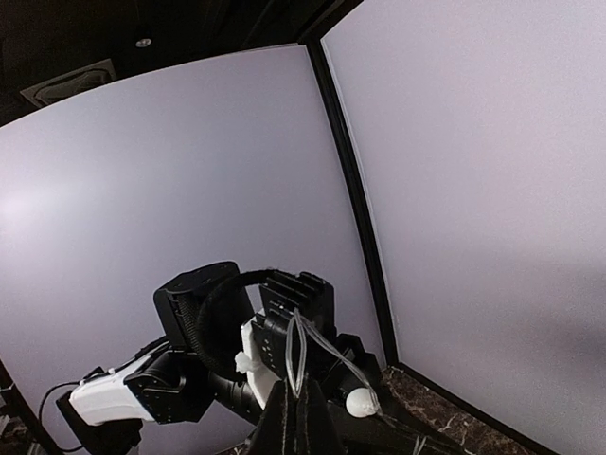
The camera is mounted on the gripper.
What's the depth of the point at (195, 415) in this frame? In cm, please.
~23.3cm
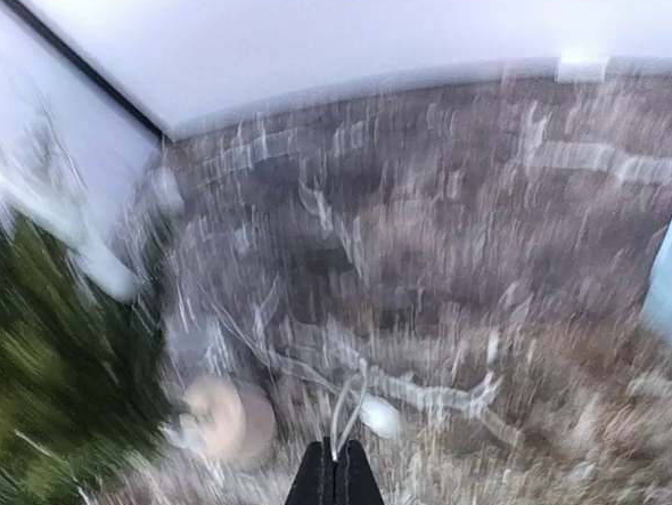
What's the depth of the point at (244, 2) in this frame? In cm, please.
~45.5cm
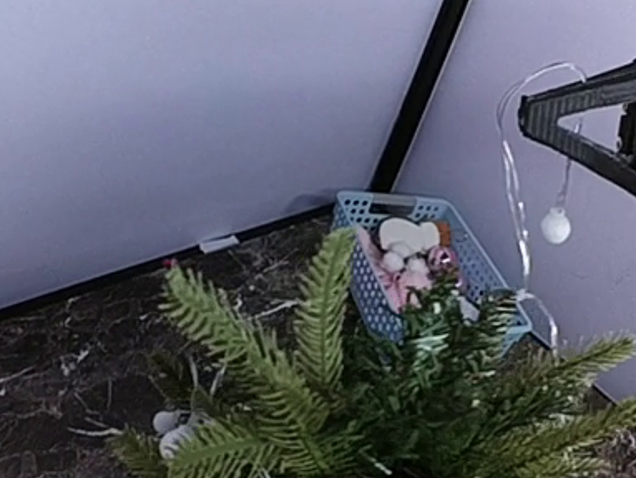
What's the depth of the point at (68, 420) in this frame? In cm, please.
~53.4cm
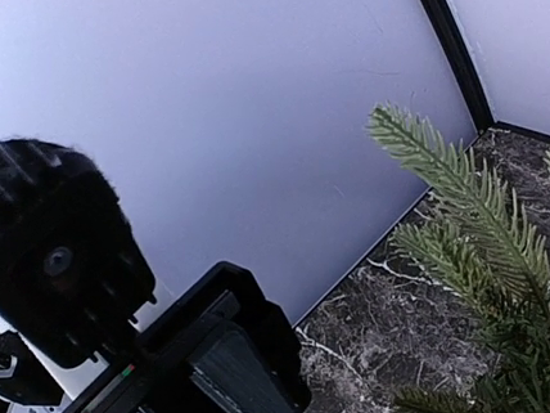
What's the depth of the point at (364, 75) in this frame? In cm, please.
~66.4cm
